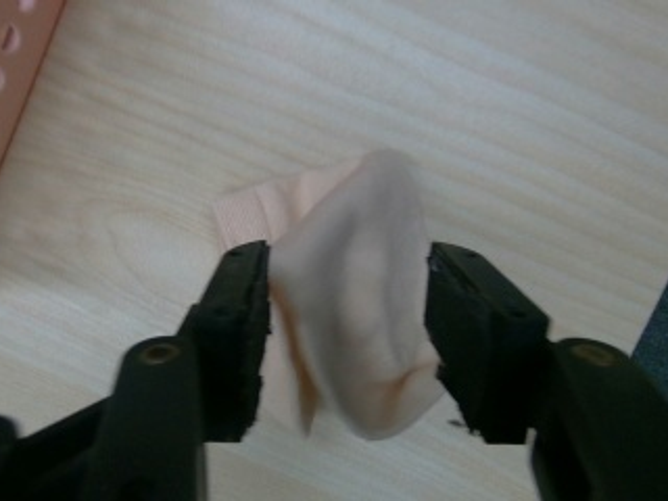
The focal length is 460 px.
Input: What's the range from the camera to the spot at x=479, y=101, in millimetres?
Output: 182
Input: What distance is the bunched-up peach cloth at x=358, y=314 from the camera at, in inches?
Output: 6.6
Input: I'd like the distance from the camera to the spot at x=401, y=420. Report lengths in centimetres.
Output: 17.5
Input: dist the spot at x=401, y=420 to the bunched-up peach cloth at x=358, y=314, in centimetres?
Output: 4.5
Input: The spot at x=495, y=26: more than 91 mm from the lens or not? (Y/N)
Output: Y
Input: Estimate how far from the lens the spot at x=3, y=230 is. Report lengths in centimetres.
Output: 17.6
